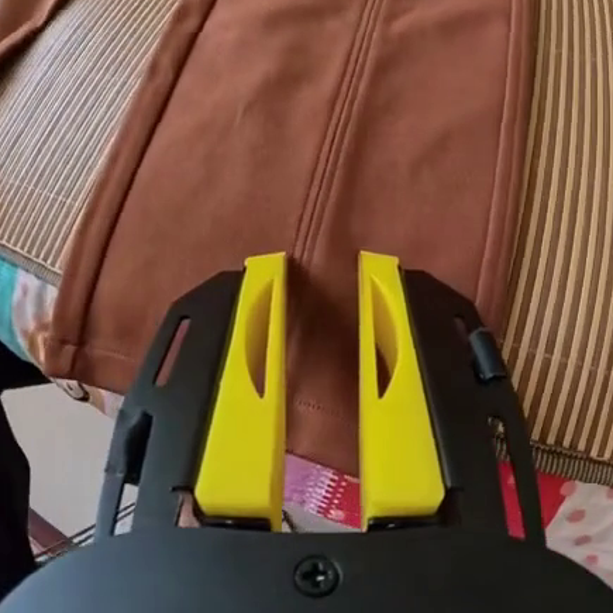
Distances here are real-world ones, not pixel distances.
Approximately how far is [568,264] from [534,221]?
28 millimetres

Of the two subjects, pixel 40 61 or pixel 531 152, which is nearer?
pixel 531 152

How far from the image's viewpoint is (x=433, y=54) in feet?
0.642

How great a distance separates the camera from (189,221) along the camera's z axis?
0.662ft

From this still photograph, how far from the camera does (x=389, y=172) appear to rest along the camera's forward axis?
188mm

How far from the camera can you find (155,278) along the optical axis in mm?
201

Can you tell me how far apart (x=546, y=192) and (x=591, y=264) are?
4.5 centimetres

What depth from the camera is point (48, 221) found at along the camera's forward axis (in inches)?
9.02

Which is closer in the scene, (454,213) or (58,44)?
(454,213)

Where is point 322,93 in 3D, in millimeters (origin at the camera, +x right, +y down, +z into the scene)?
(8, -117, 200)

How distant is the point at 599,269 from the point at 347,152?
14.6cm

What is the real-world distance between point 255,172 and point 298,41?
9.2 centimetres

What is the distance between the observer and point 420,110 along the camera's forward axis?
19.2 cm

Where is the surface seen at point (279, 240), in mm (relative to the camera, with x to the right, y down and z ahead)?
(-13, -32, 192)

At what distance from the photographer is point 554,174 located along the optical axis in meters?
0.182

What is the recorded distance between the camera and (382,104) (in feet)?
0.638

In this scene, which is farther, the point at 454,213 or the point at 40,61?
the point at 40,61

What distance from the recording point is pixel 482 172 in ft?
0.598

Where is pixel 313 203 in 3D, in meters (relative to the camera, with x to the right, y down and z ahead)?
(0.003, -0.050, 0.191)

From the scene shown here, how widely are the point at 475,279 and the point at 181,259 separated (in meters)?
0.146

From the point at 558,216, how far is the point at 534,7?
15.8 cm
